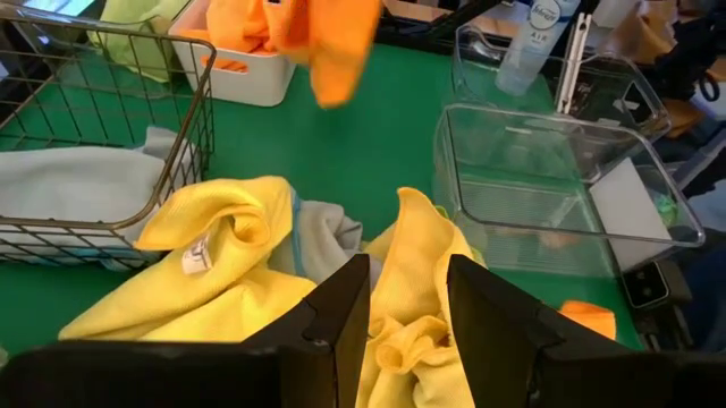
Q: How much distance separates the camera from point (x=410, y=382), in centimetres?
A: 26.0
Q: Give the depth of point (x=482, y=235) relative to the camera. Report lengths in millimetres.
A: 327
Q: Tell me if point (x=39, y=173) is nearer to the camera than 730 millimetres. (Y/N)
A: Y
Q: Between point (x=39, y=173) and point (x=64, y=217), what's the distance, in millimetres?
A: 49
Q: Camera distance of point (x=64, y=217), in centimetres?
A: 31.5
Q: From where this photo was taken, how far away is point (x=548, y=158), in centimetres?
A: 45.7
